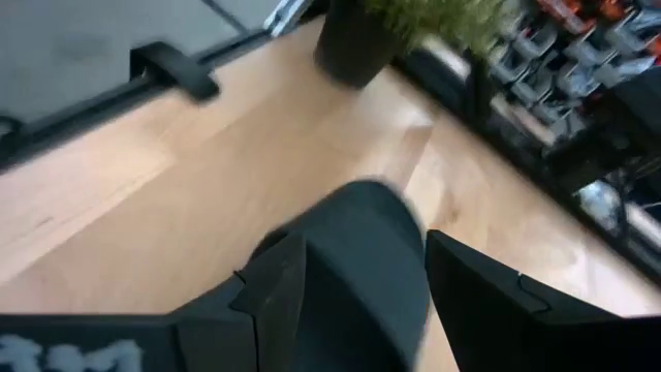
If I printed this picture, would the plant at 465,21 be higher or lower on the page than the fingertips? higher
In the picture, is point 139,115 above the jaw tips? yes
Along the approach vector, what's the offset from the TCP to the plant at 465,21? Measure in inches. 5.8
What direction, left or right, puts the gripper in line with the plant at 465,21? right
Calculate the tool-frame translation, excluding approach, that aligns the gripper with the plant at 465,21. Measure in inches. 3.0 to the right, 3.2 up
